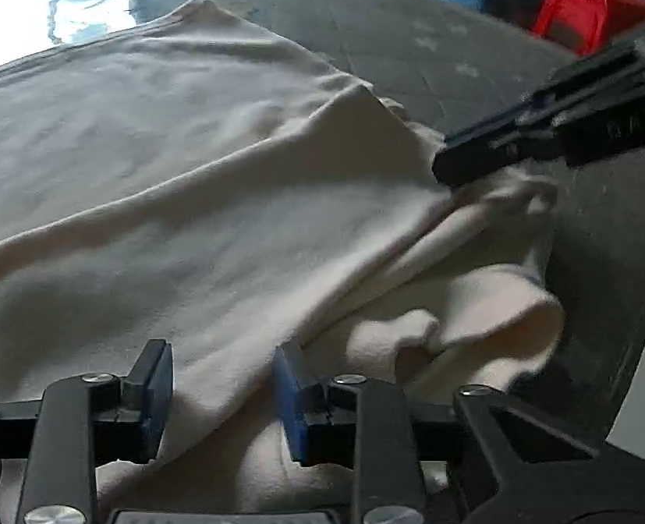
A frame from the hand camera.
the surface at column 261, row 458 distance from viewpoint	15.7 centimeters
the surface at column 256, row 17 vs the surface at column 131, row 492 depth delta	29.4 centimeters
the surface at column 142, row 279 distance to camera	20.4 centimeters
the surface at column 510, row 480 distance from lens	7.2 centimeters
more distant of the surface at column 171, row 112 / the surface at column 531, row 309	the surface at column 171, row 112
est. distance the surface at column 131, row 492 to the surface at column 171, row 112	21.9 centimeters
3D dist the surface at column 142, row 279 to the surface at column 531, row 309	14.1 centimeters
